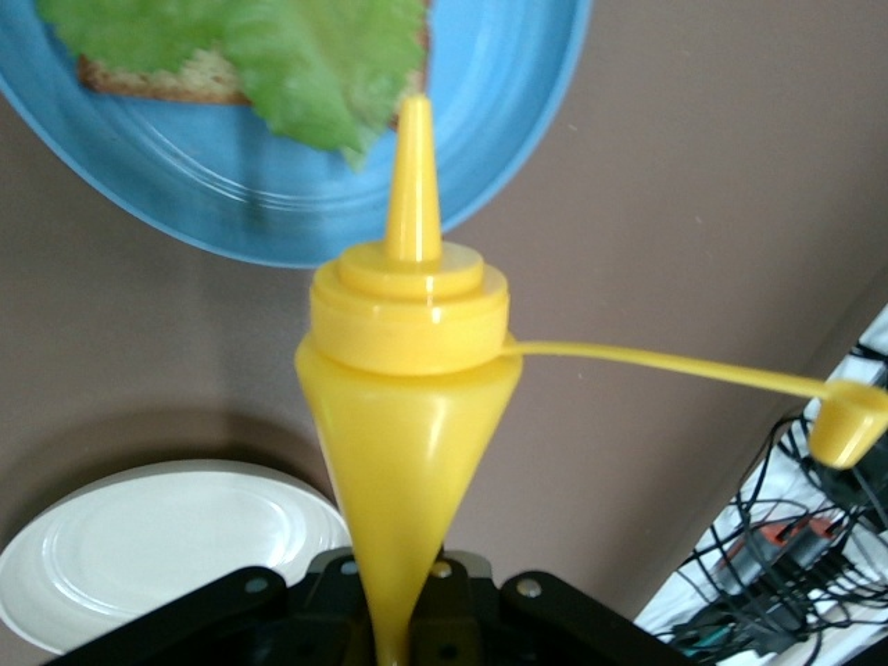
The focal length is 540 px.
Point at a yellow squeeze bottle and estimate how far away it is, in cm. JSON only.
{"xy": [408, 378], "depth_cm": 9.2}
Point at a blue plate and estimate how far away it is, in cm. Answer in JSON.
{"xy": [242, 193], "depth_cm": 21.2}
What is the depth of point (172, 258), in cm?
23.2
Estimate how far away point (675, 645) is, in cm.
59.6
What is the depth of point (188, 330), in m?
0.254
